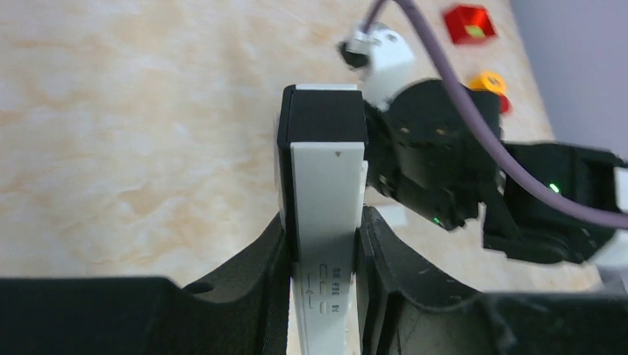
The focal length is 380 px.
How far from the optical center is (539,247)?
24.0cm

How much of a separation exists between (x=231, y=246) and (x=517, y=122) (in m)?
0.595

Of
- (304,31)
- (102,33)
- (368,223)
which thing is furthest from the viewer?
(304,31)

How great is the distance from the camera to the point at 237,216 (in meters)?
0.393

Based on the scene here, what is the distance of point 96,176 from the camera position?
340 mm

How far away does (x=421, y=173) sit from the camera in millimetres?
251

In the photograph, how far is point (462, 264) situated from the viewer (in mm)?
534

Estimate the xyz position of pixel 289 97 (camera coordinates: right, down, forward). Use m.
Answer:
(-0.007, -0.022, 0.104)

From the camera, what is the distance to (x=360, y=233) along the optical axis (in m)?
0.122

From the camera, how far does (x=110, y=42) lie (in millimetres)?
374

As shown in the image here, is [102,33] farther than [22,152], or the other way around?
[102,33]

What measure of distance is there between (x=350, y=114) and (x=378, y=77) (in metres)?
0.216

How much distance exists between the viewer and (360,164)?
0.095 m

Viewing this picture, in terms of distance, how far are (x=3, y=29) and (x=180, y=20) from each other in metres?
0.154

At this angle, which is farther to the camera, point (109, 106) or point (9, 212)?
point (109, 106)

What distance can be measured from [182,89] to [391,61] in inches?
8.74

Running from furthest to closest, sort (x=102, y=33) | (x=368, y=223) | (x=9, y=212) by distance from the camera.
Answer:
(x=102, y=33) → (x=9, y=212) → (x=368, y=223)

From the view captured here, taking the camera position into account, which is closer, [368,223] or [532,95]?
[368,223]

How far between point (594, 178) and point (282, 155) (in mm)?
250

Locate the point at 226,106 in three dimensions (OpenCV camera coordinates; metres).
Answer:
(-0.095, -0.078, 0.418)

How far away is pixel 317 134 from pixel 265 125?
0.350 metres

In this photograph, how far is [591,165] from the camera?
25.1 cm

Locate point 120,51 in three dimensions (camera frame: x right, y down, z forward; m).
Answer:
(-0.191, -0.125, 0.377)
